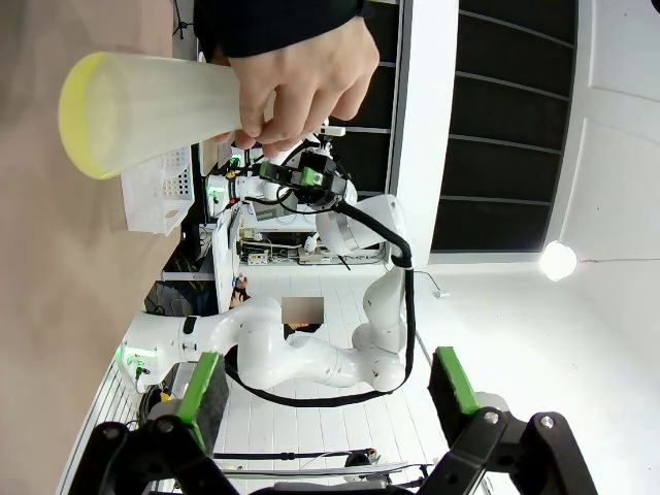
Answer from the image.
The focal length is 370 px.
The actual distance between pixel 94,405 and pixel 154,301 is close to 1.96 m.
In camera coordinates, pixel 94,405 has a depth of 0.62 m.
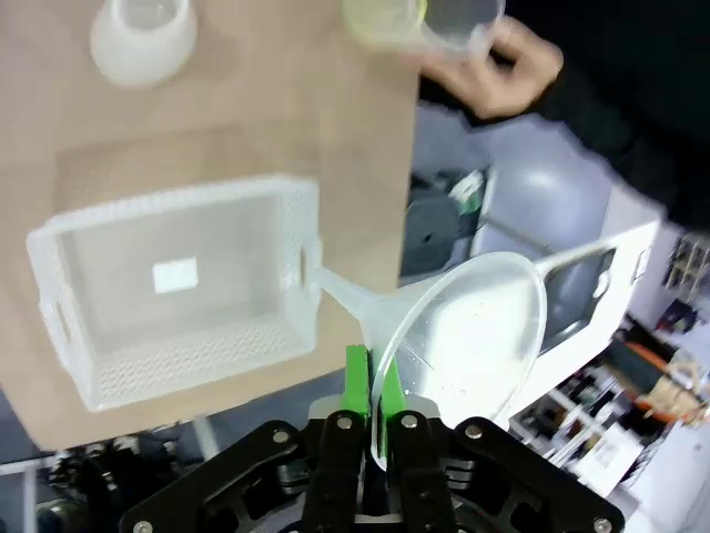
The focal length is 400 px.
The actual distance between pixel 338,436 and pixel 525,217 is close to 2.29 m.
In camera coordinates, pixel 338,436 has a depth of 0.10 m.
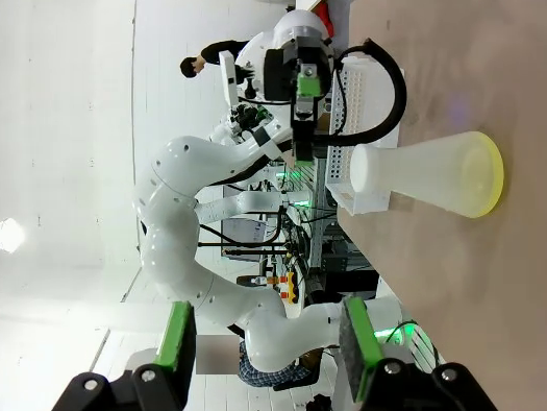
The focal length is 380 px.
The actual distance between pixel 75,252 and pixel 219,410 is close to 2.82 m.
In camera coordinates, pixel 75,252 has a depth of 4.35 m.
